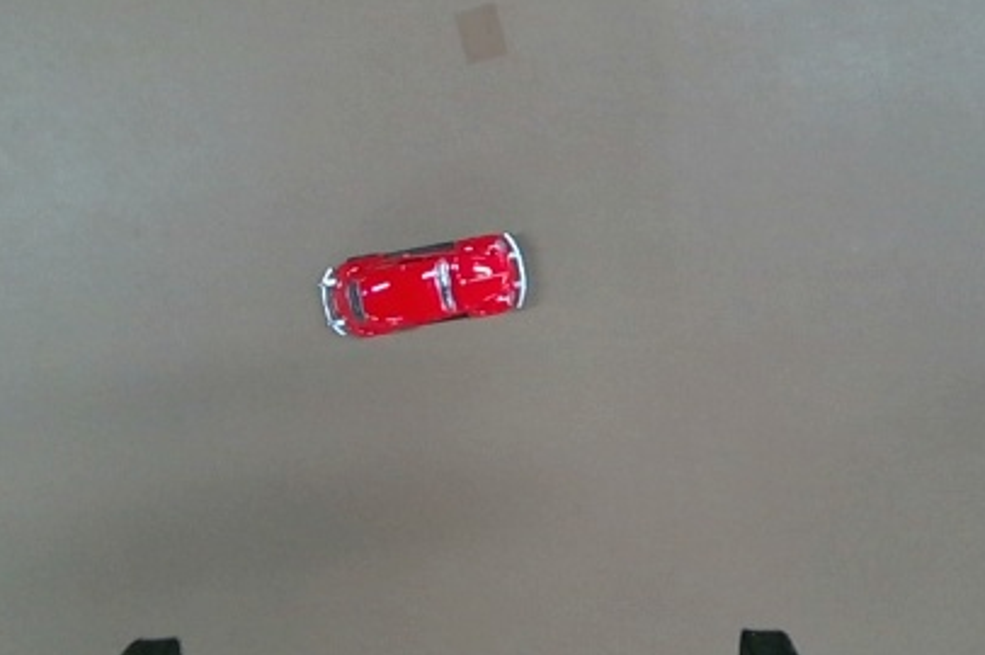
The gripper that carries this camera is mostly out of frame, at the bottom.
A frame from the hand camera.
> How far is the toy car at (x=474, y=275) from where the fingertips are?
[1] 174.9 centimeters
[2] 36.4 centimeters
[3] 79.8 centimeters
[2]
